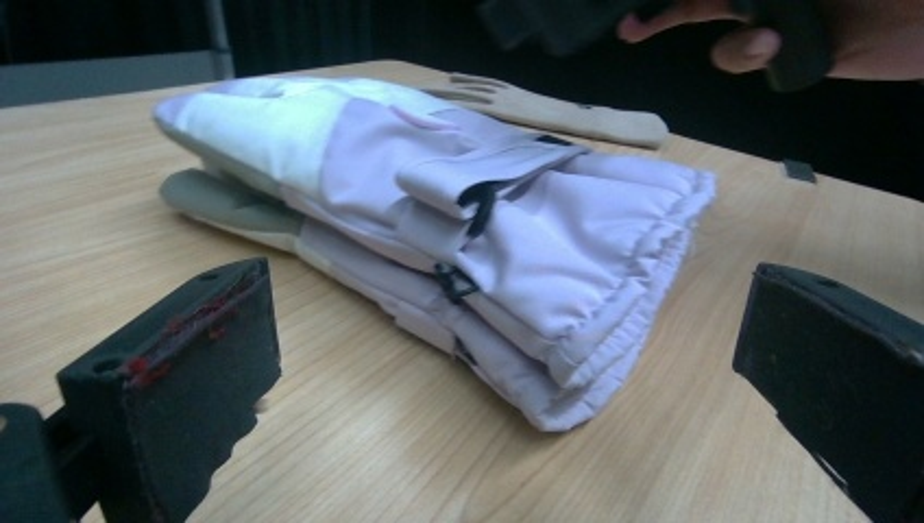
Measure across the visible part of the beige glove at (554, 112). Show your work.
True span ≈ 23.6 cm
Endpoints: (429, 85), (665, 136)
Span in the image = √((665 - 429)² + (136 - 85)²) = 241 px
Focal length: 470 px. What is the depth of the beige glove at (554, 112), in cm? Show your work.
Depth = focal length × true span / span in the image = 470 × 23.6 / 241 = 46.0 cm
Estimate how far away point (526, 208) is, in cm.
15.7
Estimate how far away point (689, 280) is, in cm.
24.3
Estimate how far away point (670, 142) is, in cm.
43.5
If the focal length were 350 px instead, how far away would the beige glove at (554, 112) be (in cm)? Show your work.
Depth = focal length × true span / span in the image = 350 × 23.6 / 241 = 34.3 cm
